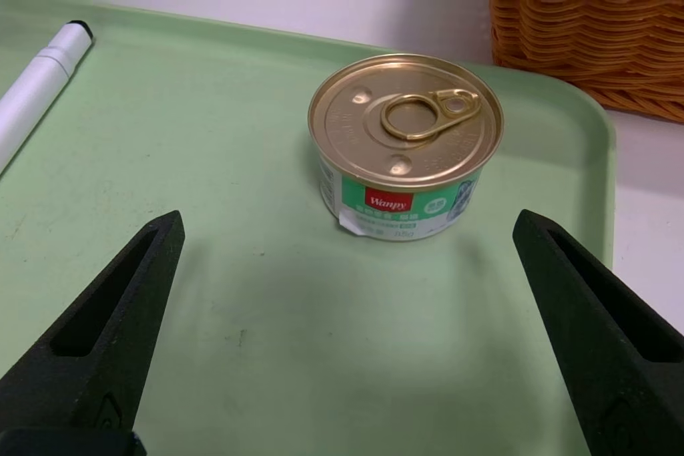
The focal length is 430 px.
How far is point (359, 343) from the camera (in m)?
0.148
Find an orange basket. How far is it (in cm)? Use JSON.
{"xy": [640, 51], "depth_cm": 16.2}
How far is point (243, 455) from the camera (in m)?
0.131
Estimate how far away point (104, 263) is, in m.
0.172
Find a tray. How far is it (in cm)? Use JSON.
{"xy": [355, 358], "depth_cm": 14.5}
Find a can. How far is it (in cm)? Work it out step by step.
Pixel: (405, 112)
Opposite edges: (319, 161), (502, 129)
Size in the image = √((502 - 319)² + (161 - 129)²) = 186 px
Real size ≈ 6.5 cm
Depth = focal length · real size / size in the image = 430 · 6.5 / 186 = 15.0 cm
